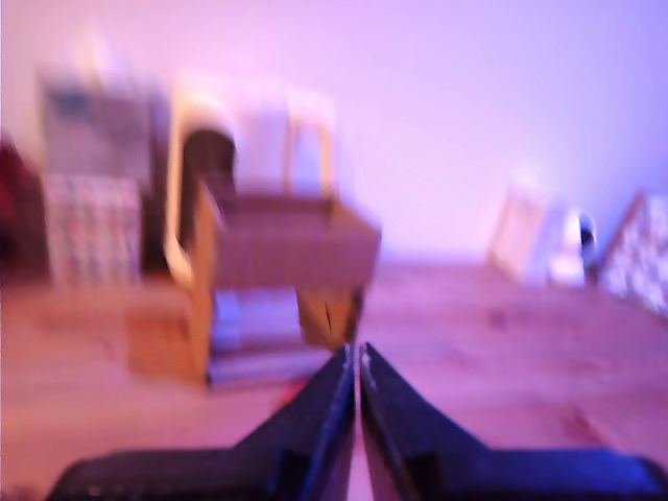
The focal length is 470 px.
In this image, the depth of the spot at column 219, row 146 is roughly 52.5 centimeters.
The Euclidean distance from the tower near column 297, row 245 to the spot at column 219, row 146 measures 18.9 centimeters.
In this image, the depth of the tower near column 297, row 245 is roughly 40.7 centimeters.
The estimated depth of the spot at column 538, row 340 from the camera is 58.9 centimeters.
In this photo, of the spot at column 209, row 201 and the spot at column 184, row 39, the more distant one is the spot at column 184, row 39.
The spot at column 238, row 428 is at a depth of 38.1 centimeters.
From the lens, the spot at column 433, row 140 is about 76.9 centimeters away.
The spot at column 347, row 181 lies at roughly 75.9 centimeters from the camera.
